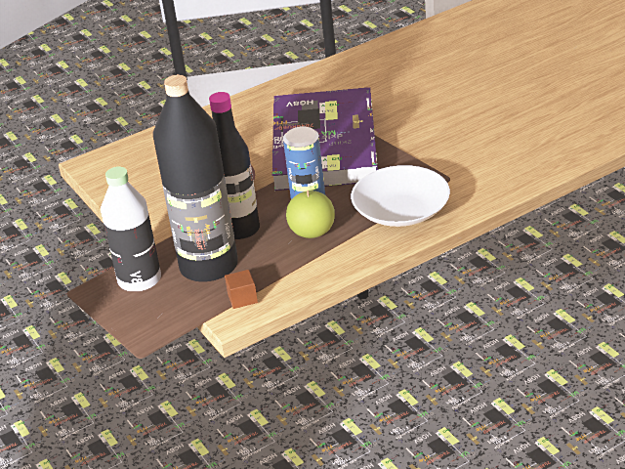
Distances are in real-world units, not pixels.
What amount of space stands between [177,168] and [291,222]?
22.5 centimetres

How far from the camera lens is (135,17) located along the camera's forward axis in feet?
15.538

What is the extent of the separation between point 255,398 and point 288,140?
125.5cm

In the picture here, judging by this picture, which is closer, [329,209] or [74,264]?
[329,209]

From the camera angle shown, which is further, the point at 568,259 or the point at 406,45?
the point at 568,259

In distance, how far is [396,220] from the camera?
2037mm

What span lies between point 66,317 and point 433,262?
3.091 ft

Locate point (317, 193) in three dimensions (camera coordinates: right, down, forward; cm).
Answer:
(0.8, -6.0, 200.7)

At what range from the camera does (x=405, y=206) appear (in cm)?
206.3

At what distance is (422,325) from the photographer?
3288 millimetres

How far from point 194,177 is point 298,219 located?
0.199 m

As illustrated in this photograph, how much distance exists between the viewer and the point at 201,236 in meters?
1.921

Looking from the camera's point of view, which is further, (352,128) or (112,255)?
(352,128)

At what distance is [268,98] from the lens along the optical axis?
237.1cm

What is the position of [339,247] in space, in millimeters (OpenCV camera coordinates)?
(40, 19, 2009)

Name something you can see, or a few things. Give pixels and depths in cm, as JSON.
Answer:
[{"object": "bottle", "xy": [194, 186], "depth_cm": 187.0}, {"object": "cube", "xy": [241, 289], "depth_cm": 189.7}]

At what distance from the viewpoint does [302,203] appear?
1.992 m

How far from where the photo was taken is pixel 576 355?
10.345ft
